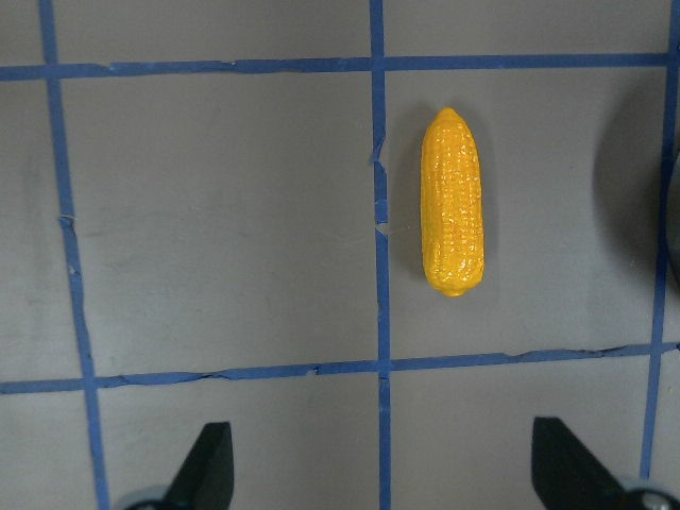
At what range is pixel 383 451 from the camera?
1.386 ft

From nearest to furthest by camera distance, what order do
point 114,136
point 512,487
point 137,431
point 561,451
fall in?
1. point 561,451
2. point 114,136
3. point 137,431
4. point 512,487

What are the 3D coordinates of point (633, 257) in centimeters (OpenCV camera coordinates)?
(24.2, 0.5, 41.2)

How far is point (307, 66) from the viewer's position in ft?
1.198

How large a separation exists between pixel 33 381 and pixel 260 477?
19.9 centimetres

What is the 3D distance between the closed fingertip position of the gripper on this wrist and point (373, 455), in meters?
0.287

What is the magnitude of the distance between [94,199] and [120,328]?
0.103 metres

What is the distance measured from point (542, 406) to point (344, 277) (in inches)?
8.24

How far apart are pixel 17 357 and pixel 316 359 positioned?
234 millimetres

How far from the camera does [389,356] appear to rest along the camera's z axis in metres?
0.409

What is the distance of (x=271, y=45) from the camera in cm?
36.0

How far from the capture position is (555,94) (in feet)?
1.258

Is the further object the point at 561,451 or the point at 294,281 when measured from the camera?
the point at 294,281

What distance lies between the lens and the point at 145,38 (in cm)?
35.3

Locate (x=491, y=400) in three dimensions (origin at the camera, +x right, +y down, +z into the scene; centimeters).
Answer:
(12.5, 12.8, 42.3)

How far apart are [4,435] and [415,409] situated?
1.104 ft

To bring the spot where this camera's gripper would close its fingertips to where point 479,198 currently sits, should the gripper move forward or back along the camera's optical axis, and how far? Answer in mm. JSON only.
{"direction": "forward", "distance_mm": 200}

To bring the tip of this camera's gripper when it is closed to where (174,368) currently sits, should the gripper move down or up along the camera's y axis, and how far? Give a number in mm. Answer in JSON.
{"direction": "down", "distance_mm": 34}

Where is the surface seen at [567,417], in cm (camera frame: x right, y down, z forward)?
(19.5, 14.6, 43.2)

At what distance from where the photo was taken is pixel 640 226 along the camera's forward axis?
408 mm

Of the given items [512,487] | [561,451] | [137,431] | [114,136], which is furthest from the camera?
[512,487]

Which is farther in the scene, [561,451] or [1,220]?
[1,220]

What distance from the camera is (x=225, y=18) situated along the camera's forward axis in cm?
35.5

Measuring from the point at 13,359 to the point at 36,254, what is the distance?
0.288 ft

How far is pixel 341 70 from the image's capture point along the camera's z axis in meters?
0.368

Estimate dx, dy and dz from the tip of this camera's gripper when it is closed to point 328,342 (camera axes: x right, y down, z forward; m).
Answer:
(-0.025, 0.015, 0.243)
